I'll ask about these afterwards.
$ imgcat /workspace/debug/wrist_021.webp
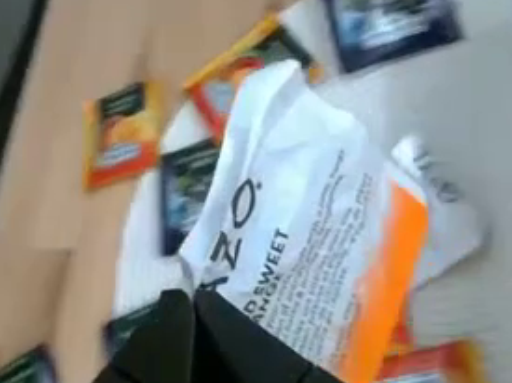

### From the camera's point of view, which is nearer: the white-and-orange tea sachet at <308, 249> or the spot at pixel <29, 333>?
The white-and-orange tea sachet at <308, 249>

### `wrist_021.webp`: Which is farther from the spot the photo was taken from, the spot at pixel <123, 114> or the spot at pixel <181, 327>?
The spot at pixel <123, 114>

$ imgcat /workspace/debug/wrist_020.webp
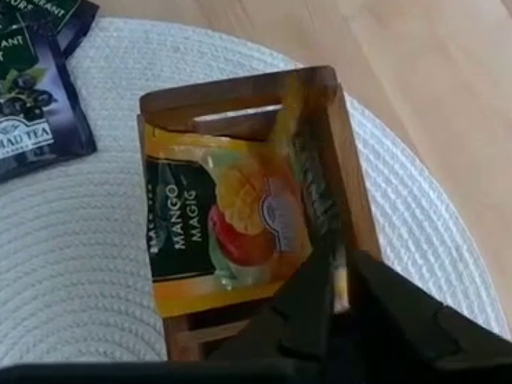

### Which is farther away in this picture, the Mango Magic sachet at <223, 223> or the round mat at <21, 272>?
The round mat

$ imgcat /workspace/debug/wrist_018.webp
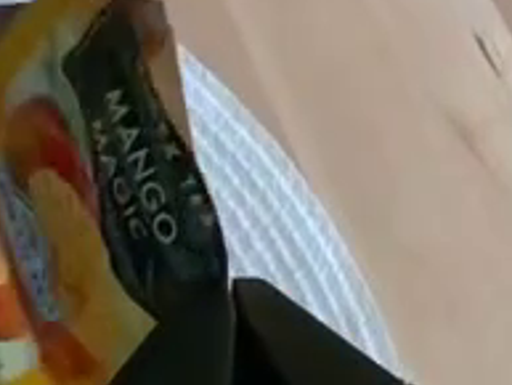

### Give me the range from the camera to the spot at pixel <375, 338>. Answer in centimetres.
24.7 cm

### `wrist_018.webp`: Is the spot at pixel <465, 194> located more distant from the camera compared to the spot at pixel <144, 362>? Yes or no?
Yes

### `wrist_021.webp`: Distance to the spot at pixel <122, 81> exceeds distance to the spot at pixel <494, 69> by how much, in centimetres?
11.4 cm

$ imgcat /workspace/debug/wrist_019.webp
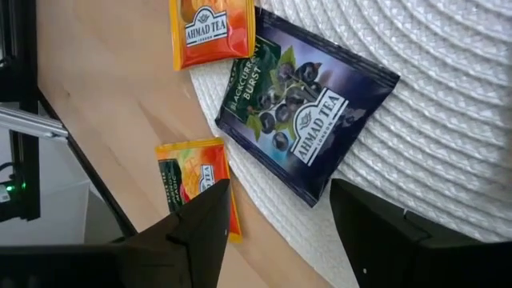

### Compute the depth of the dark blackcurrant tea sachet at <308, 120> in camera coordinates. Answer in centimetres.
11.6 cm

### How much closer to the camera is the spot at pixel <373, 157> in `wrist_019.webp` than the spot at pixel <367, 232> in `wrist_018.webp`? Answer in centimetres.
14.7 cm

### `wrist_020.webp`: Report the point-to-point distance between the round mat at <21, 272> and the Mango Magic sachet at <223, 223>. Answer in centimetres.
11.2 cm

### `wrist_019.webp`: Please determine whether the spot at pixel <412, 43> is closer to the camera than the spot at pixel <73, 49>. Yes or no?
Yes

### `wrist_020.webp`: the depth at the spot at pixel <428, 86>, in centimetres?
22.6 cm

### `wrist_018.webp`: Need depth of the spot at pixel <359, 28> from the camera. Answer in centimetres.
27.4 cm

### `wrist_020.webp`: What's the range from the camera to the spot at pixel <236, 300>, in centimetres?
14.5 cm

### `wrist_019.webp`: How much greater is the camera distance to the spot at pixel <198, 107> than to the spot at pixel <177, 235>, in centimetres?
10.6 cm

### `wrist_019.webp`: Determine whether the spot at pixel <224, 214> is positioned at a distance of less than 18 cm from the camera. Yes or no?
Yes

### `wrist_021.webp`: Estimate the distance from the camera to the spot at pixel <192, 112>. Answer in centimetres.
40.0 cm

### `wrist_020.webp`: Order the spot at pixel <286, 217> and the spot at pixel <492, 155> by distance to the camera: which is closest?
The spot at pixel <286, 217>

